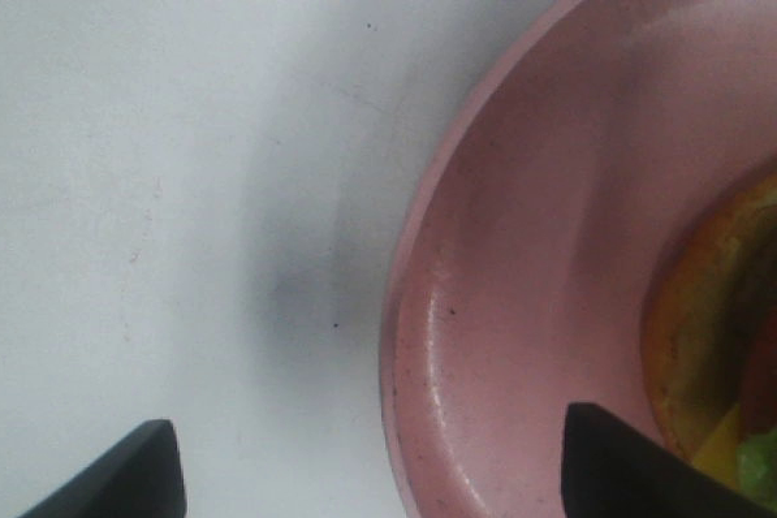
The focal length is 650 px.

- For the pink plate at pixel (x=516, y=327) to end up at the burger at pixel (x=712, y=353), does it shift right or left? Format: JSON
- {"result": "right"}
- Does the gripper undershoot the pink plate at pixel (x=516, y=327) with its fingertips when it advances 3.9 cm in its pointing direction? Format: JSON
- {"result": true}
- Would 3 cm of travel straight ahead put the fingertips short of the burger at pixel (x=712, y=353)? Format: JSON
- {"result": true}
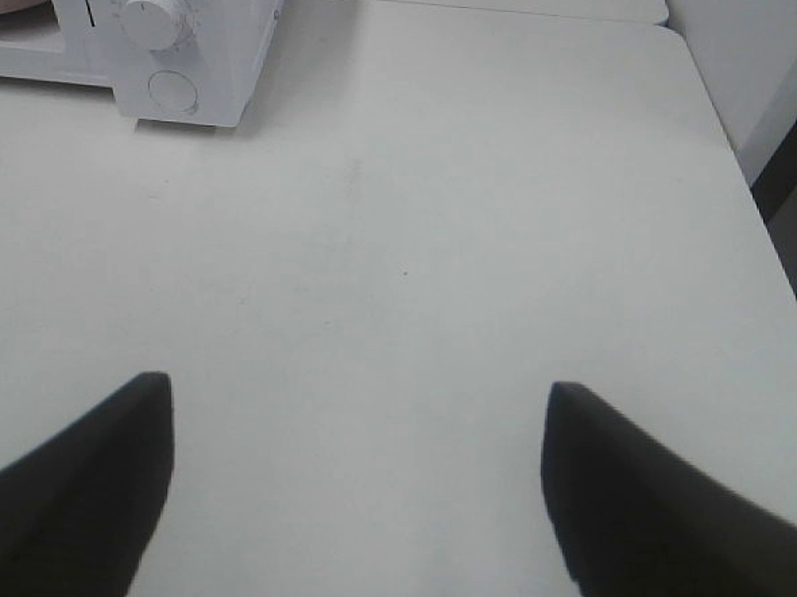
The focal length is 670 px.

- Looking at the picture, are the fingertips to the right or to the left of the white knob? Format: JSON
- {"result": "right"}
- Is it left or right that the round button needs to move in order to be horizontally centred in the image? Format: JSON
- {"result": "right"}
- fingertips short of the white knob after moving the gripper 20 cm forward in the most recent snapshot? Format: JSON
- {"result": true}
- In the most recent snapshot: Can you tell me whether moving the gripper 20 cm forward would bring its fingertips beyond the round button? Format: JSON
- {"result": false}
